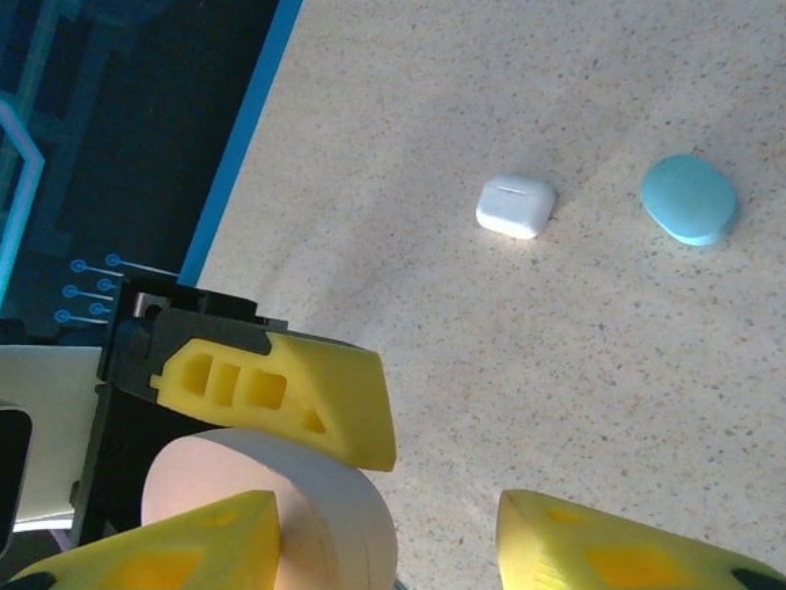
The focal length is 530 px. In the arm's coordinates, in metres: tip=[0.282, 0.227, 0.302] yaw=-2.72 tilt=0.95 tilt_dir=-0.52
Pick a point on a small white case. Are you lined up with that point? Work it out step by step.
Small white case: at (514, 206)
Where the gripper would land if lowered straight down: (702, 471)
Error right in the picture ≈ -0.091 m
Error up in the picture ≈ 0.192 m
Picture right, in the arm's axes = (cos(yaw), sin(yaw)) = (cos(-2.72), sin(-2.72)) = (-0.912, -0.409)
Picture up, in the arm's axes = (-sin(yaw), cos(yaw)) = (0.409, -0.912)
Move = error right × picture right + error up × picture up = -0.091 × (-0.912, -0.409) + 0.192 × (0.409, -0.912) = (0.162, -0.138) m
Goal = tip + move = (0.282, 0.227) + (0.162, -0.138) = (0.444, 0.089) m
Distance to move = √(0.162² + (-0.138)²) = 0.213 m
Lined up (within 0.02 m)? 0.213 ≥ 0.02, so no
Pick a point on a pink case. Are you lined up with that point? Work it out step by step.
Pink case: at (330, 510)
Where the gripper would land if lowered straight down: (702, 471)
Error right in the picture ≈ -0.009 m
Error up in the picture ≈ 0.001 m
Picture right, in the arm's axes = (cos(yaw), sin(yaw)) = (cos(-2.72), sin(-2.72)) = (-0.912, -0.409)
Picture up, in the arm's axes = (-sin(yaw), cos(yaw)) = (0.409, -0.912)
Move = error right × picture right + error up × picture up = -0.009 × (-0.912, -0.409) + 0.001 × (0.409, -0.912) = (0.009, 0.003) m
Goal = tip + move = (0.282, 0.227) + (0.009, 0.003) = (0.291, 0.230) m
Distance to move = √(0.009² + 0.003²) = 0.009 m
Lined up (within 0.02 m)? 0.009 < 0.02, so yes
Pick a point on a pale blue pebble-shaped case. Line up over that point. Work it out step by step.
Pale blue pebble-shaped case: at (687, 199)
Where the gripper would land if lowered straight down: (702, 471)
Error right in the picture ≈ 0.021 m (measured in the arm's xy plane; from this camera angle, the point appears left of the landing spot)
Error up in the picture ≈ 0.157 m
Picture right, in the arm's axes = (cos(yaw), sin(yaw)) = (cos(-2.72), sin(-2.72)) = (-0.912, -0.409)
Picture up, in the arm's axes = (-sin(yaw), cos(yaw)) = (0.409, -0.912)
Move = error right × picture right + error up × picture up = 0.021 × (-0.912, -0.409) + 0.157 × (0.409, -0.912) = (0.045, -0.152) m
Goal = tip + move = (0.282, 0.227) + (0.045, -0.152) = (0.327, 0.075) m
Distance to move = √(0.045² + (-0.152)²) = 0.159 m
Lined up before moving (within 0.02 m)? 0.159 ≥ 0.02, so no
